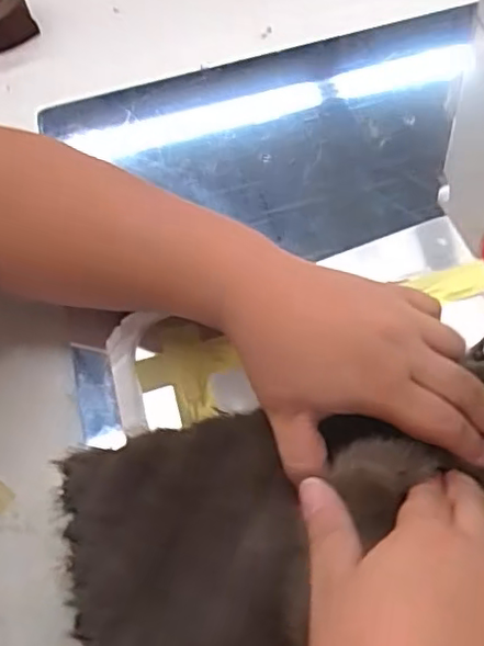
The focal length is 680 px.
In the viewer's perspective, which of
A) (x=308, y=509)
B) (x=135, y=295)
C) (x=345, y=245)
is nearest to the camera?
(x=308, y=509)

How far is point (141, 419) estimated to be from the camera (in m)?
0.42

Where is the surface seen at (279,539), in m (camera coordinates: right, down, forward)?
(0.019, 0.111, 0.357)

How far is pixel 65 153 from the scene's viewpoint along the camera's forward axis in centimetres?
44.0

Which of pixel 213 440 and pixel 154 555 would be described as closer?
pixel 154 555

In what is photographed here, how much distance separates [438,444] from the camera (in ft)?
1.19

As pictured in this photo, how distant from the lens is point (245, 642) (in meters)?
0.33

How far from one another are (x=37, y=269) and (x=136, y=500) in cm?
16.0

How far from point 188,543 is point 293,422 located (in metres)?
0.08

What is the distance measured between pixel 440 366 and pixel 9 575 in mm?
274

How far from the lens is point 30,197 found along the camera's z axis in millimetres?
430

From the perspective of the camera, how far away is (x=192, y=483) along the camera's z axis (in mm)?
377

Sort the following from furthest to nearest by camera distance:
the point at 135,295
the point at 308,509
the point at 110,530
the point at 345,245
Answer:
the point at 345,245
the point at 135,295
the point at 110,530
the point at 308,509

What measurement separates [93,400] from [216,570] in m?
0.14

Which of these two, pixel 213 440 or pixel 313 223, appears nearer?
pixel 213 440

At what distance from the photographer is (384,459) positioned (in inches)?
14.17

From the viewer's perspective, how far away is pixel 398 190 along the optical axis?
0.50 meters

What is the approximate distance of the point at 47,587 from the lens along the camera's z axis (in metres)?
0.40

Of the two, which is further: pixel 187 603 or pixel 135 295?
pixel 135 295

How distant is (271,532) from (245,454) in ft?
0.15

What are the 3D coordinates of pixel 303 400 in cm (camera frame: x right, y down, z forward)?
(3.3, 4.2, 37.2)

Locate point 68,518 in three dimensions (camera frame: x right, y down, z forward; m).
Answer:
(-0.097, 0.109, 0.386)

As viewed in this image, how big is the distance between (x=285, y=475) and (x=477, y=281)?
0.611 ft
